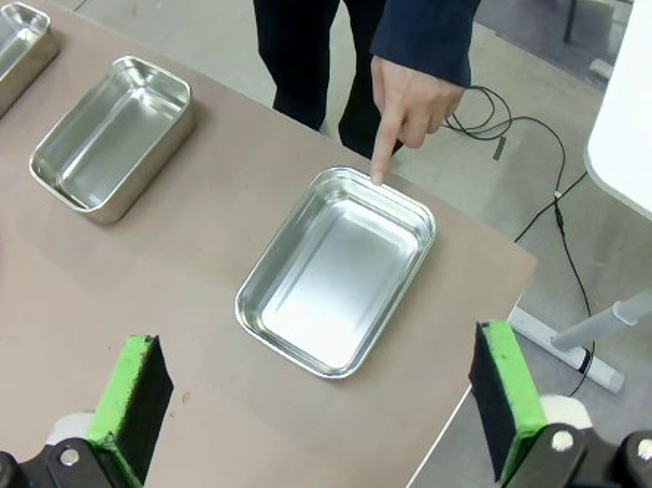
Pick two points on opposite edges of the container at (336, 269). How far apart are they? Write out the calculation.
Real size ≈ 18.9 cm
Edges: (283, 354), (388, 187)
Apparent size = √((388 - 283)² + (354 - 187)²) = 197 px
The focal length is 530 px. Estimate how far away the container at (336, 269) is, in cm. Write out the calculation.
Depth = focal length · real size / apparent size = 530 · 18.9 / 197 = 50.8 cm
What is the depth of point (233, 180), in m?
0.575
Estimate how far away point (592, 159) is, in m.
0.564
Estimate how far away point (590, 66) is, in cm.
165.5
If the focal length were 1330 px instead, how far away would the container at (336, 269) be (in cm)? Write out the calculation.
Depth = focal length · real size / apparent size = 1330 · 18.9 / 197 = 127.6 cm
